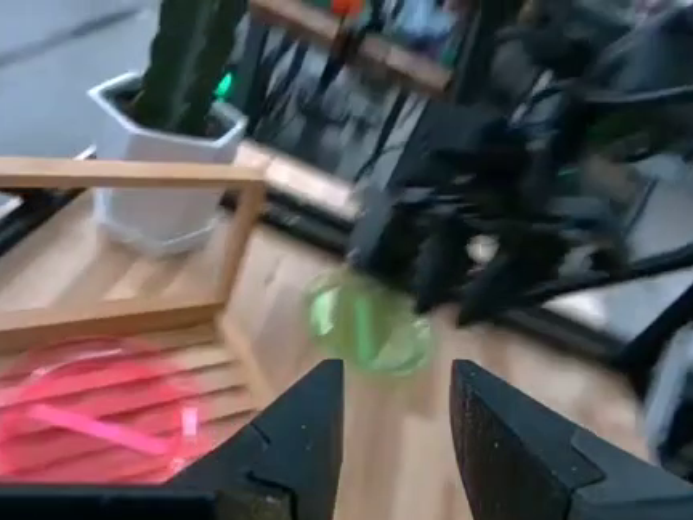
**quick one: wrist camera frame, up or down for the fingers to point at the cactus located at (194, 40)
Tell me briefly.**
Up, toward the cactus located at (194, 40).

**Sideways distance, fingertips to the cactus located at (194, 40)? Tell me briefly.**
For the cactus located at (194, 40): 153 millimetres to the left.

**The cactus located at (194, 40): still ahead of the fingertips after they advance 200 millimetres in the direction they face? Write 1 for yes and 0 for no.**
1

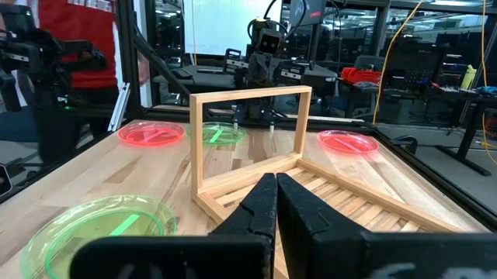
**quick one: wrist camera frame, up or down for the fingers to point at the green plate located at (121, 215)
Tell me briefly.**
Down, toward the green plate located at (121, 215).

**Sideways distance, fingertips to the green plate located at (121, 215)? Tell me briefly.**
For the green plate located at (121, 215): 202 millimetres to the left.

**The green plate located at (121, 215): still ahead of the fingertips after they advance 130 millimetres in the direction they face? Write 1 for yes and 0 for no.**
1

